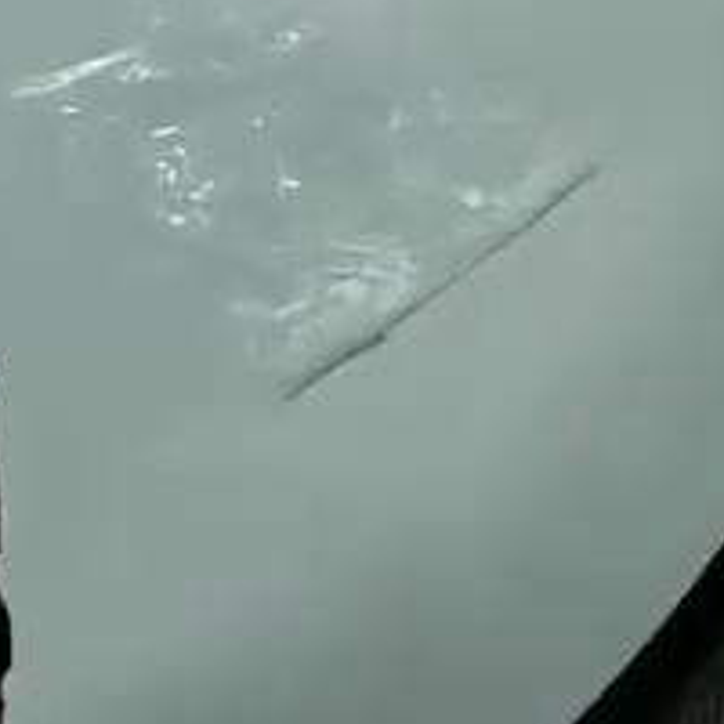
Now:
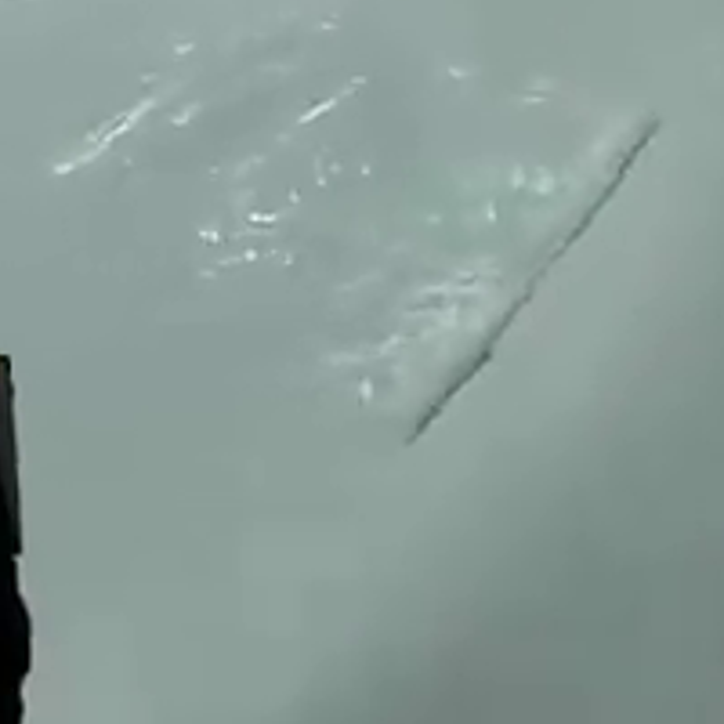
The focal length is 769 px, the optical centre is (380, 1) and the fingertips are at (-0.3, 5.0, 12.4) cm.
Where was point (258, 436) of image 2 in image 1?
[149, 366]
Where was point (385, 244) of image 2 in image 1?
[315, 222]
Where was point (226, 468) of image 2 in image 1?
[111, 389]
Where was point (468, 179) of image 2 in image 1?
[409, 180]
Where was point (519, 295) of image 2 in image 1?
[432, 288]
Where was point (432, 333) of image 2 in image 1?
[337, 307]
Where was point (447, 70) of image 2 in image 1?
[420, 87]
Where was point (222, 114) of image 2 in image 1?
[191, 81]
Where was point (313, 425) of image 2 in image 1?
[207, 370]
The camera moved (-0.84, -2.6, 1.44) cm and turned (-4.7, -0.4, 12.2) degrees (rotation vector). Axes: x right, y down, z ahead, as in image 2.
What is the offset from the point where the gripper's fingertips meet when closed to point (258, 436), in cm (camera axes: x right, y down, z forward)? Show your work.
Same point in image 1: (149, 366)
Lens distortion: too large to triangulate
Depth by eye: about 20.4 cm
Right of the camera: about -3.7 cm
Down from the camera: about 13.2 cm
Offset = (right, down, depth) - fingertips = (-3.7, 13.2, 20.4) - (-0.3, 5.0, 12.4) = (-3.4, 8.2, 8.0) cm
Between the fingers? no
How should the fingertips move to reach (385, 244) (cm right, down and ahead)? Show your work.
Same point in image 1: (315, 222)
Lens distortion: small
Without the rotation = (315, 222) rotated by (4.7, 0.4, -12.2) degrees = (362, 163)
Shift in y = 163 - 244 = -81 px
Pixels from centre = 163 - 1 = 162 px
Depth = (focal length * move down - pixels from centre * move ahead) / shift = (769 * (-2.6) - 162 * 1.44) / (-81) = (-1999.4 - 233.28) / (-81) = -2232.68 / (-81) = 27.6 cm
Right of the camera: about 0.2 cm
Down from the camera: about 9.0 cm
Offset = (right, down, depth) - fingertips = (0.2, 9.0, 27.6) - (-0.3, 5.0, 12.4) = (0.5, 4.0, 15.2) cm
Between the fingers? no
